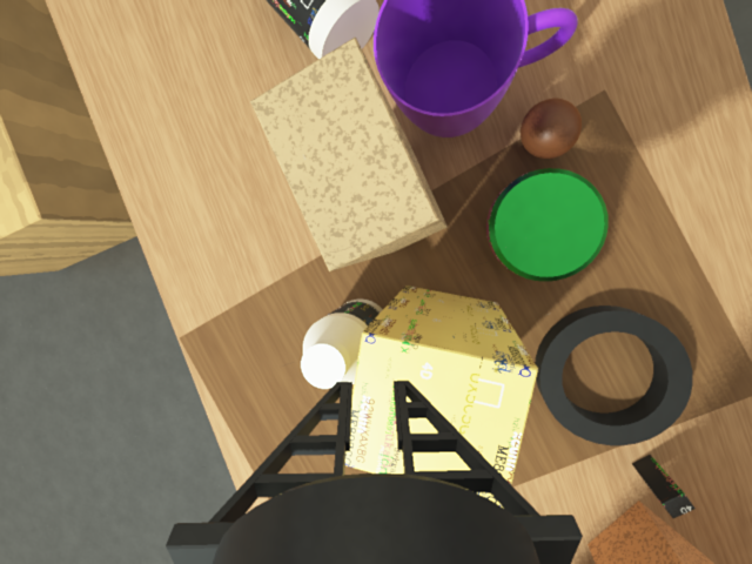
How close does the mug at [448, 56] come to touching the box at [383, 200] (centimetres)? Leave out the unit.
0.8
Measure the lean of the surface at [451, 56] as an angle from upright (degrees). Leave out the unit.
90
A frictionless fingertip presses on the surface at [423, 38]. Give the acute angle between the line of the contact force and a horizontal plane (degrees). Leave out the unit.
8
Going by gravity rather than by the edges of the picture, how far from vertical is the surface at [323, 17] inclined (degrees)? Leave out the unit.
73
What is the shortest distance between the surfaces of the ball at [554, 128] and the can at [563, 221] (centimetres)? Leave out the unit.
0.9
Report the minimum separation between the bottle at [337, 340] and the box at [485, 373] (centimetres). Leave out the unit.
0.7
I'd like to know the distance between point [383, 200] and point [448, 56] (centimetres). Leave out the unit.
23.5
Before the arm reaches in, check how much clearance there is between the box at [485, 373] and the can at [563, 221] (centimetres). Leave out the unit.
3.0
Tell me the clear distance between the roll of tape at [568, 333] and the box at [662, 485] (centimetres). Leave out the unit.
2.7
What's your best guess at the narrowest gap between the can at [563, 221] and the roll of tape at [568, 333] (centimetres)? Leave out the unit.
3.5
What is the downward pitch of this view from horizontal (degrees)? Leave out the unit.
77
